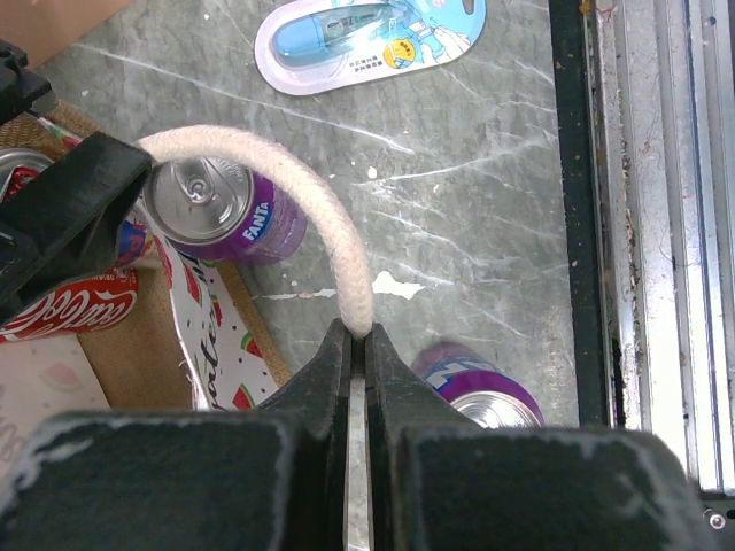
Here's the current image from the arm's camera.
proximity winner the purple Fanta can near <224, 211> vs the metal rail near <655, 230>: purple Fanta can
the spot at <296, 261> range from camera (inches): 12.7
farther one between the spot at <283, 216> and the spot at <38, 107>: spot at <283, 216>
